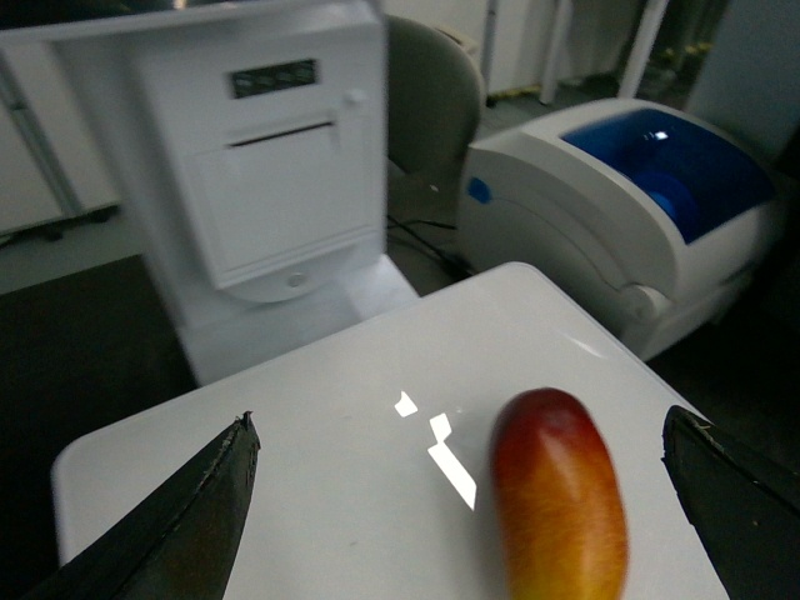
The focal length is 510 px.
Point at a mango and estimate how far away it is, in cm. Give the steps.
Position in the image: (556, 500)
Opposite edges: (497, 506), (618, 488)
Apparent size = √((618 - 497)² + (506 - 488)²) = 122 px
Physical size ≈ 5.6 cm
Distance = focal length × physical size / apparent size = 510 × 5.6 / 122 = 23.4 cm
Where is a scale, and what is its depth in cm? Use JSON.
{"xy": [281, 188], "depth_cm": 30.6}
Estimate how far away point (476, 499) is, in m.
0.278
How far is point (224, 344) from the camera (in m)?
0.384
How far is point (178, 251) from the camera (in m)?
0.335
